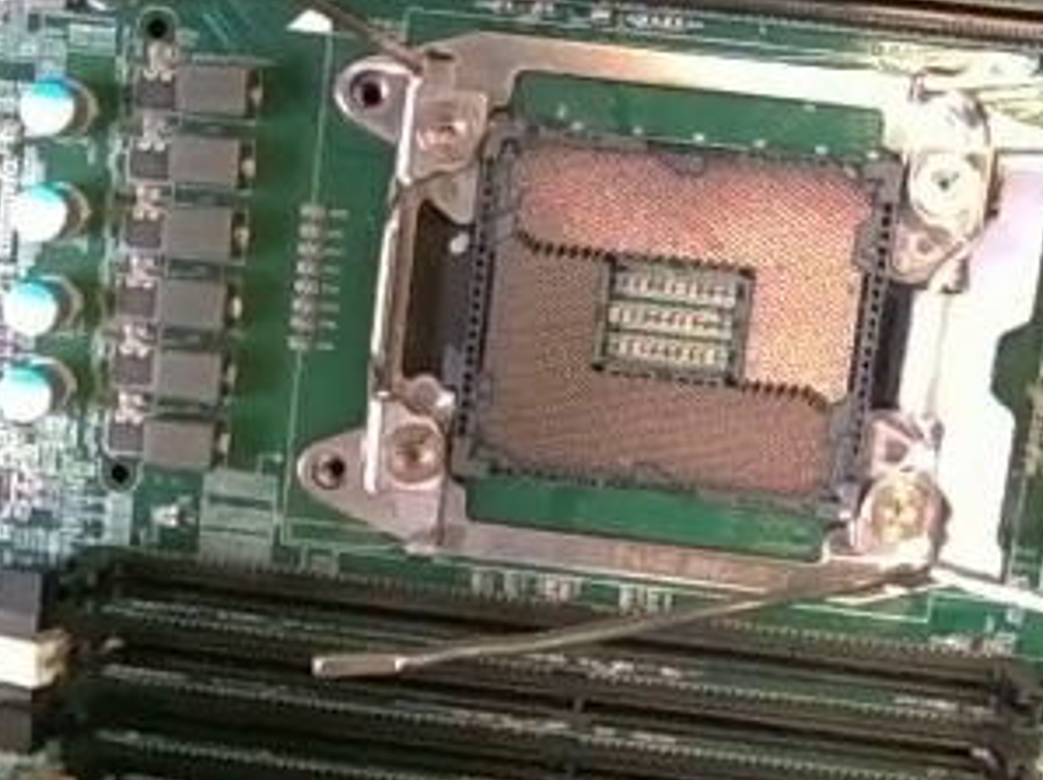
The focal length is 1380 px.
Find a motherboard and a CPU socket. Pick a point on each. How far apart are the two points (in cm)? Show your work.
Motherboard: pixel (936, 183), depth ≈ 19.4 cm
CPU socket: pixel (656, 316), depth ≈ 20.1 cm
Difference across the image ≈ 4.3 cm
Depth difference = 20.1 - 19.4 = 0.7 cm
Total distance = sqrt(difference across the image^2 + depth difference^2) = sqrt(4.3^2 + 0.7^2) = 4.4 cm
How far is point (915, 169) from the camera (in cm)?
19.4
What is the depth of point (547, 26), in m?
0.199
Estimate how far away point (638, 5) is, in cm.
19.8
